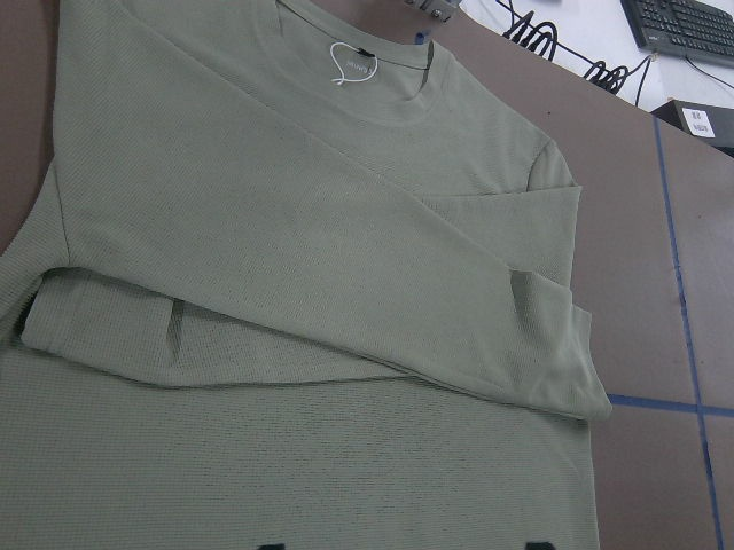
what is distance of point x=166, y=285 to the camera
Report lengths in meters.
Roughly 0.348 meters from the viewpoint.

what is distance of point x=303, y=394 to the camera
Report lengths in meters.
Roughly 0.377 meters from the viewpoint.

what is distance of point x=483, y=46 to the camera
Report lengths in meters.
Roughly 0.590 meters from the viewpoint.

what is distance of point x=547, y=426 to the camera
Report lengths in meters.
Roughly 0.485 meters from the viewpoint.

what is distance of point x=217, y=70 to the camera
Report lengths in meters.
Roughly 0.413 meters from the viewpoint.

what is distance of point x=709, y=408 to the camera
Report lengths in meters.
Roughly 0.622 meters from the viewpoint.

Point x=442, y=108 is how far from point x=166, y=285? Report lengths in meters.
approx 0.324 meters

